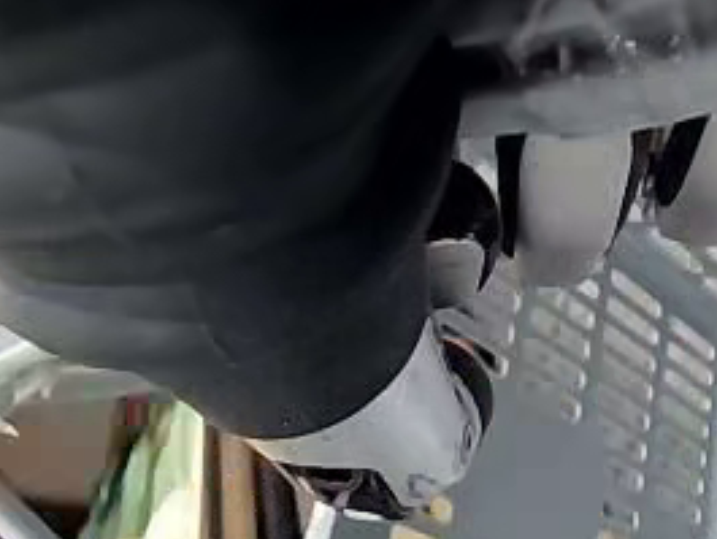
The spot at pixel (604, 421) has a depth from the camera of 28.5cm.
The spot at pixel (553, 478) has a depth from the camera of 26.3cm.
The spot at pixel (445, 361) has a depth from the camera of 11.0cm.
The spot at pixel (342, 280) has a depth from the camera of 7.4cm.
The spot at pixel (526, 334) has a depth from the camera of 26.8cm.
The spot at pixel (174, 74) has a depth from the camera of 5.4cm.
